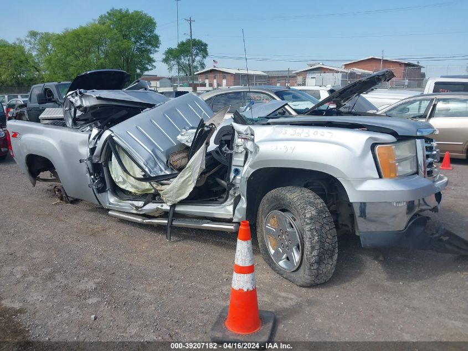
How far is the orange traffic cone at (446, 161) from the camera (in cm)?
846.1
